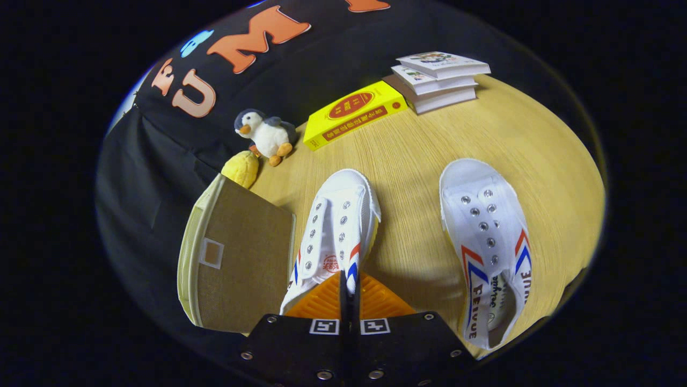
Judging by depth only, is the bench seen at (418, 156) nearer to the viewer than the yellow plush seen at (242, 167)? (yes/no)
yes
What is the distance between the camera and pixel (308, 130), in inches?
16.6
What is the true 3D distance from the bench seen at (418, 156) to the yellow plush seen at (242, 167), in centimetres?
50.4
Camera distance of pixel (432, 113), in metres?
0.280
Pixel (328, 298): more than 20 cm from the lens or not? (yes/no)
no
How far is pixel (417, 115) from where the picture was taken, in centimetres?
29.8
